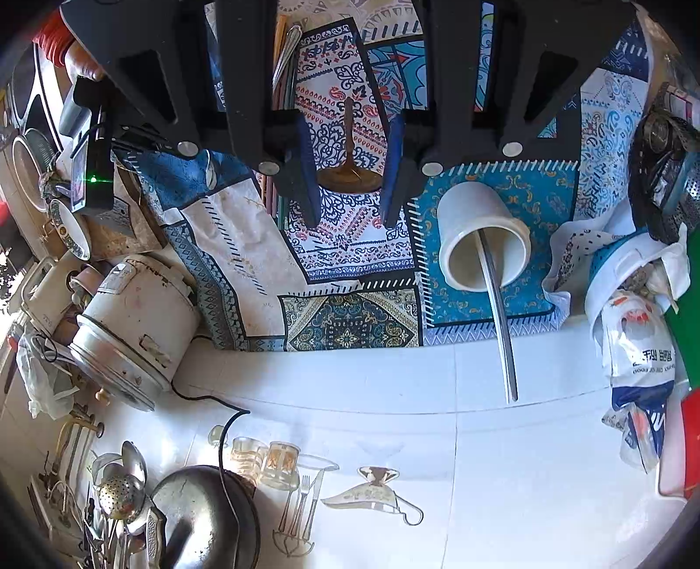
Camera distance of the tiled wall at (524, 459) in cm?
23.4
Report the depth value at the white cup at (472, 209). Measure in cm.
22.2
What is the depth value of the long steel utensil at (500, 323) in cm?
24.0
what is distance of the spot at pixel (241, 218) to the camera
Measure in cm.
35.8
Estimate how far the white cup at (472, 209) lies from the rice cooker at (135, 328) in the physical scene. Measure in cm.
53.0
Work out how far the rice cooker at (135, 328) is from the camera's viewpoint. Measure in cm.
36.0
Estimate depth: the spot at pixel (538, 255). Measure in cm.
31.3
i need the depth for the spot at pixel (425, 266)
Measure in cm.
37.1
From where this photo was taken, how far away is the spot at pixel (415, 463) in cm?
28.5
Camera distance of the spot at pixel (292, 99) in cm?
22.9
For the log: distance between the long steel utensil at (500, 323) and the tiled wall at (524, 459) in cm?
19.5
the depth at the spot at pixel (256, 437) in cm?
37.0
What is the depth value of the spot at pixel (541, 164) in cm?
22.6
